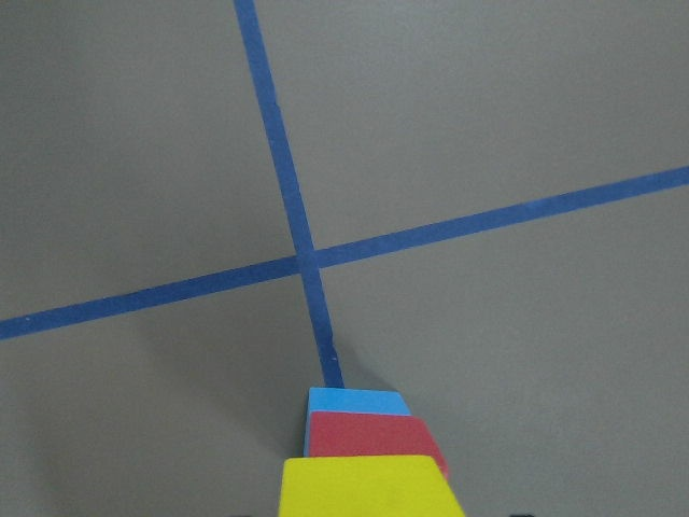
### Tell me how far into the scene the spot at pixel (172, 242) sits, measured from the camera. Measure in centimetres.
around 26.4 cm

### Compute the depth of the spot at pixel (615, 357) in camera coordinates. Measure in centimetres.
around 28.1 cm

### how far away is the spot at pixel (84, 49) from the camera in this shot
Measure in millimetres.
around 256 mm

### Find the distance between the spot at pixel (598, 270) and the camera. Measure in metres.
around 0.278 m

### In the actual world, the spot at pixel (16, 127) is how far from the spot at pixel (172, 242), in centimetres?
around 9.8 cm

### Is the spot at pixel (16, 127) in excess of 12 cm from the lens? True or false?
true

